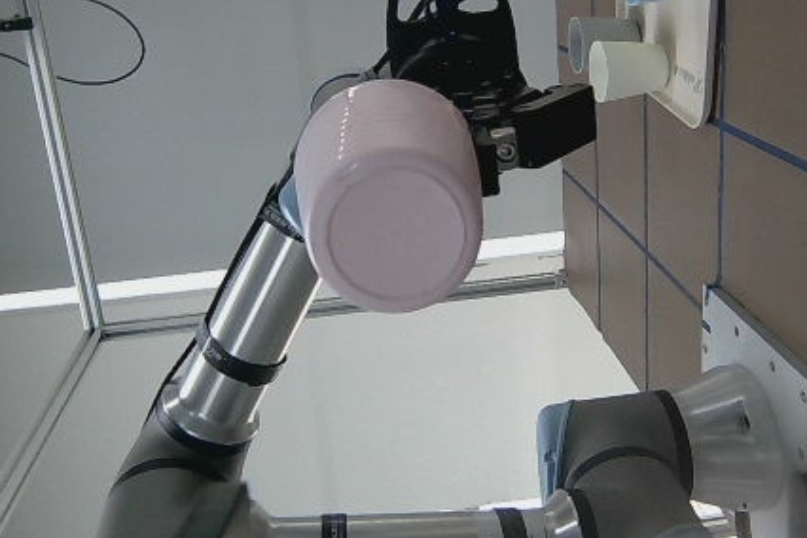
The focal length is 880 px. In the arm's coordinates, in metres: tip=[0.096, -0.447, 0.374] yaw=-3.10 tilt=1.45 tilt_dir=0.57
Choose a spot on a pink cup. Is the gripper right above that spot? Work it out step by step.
Pink cup: pixel (385, 161)
Going straight down, the gripper lands: right of the picture
Gap right in the picture ≈ -0.176 m
Gap up in the picture ≈ -0.041 m
Picture right, in the arm's axes = (cos(yaw), sin(yaw)) = (cos(-3.10), sin(-3.10)) = (-0.999, -0.042)
Picture up, in the arm's axes = (-sin(yaw), cos(yaw)) = (0.042, -0.999)
Move = gap right * picture right + gap up * picture up = -0.176 * (-0.999, -0.042) + (-0.041) * (0.042, -0.999) = (0.174, 0.048) m
Target = tip + move = (0.096, -0.447) + (0.174, 0.048) = (0.270, -0.399) m
Distance to move = sqrt(0.174^2 + 0.048^2) = 0.180 m
Lined up (within 0.02 m)? 0.180 >= 0.02, so no
